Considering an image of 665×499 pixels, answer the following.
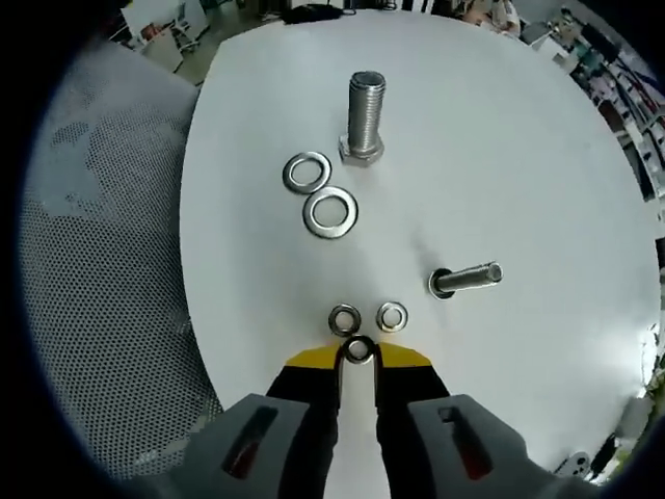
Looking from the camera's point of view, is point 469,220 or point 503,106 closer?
point 469,220

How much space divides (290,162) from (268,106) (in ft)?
0.268

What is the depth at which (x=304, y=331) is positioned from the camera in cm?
12.5

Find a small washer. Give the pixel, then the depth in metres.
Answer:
(360, 350), 0.121 metres

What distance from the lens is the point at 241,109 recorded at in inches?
6.61

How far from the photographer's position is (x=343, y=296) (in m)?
0.130

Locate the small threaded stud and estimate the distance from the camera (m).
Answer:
(468, 279), 0.092 m

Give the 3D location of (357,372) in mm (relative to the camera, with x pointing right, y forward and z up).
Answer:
(5, 119, -76)

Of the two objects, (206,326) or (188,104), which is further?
(188,104)

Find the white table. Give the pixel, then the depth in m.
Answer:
(520, 156), 0.158 m

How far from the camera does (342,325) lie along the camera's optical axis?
12.6 centimetres

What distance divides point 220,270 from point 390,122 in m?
0.176

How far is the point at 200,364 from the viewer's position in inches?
5.01

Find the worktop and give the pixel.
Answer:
[540, 156]

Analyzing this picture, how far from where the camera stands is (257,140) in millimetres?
157

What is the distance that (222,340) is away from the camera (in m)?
0.123

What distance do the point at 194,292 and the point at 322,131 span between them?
0.522 feet

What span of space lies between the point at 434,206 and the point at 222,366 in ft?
0.614

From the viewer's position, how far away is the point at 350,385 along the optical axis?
118 millimetres

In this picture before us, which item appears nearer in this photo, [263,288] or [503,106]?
[263,288]

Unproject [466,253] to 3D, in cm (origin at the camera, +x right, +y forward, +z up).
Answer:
(7.9, 13.6, -0.3)
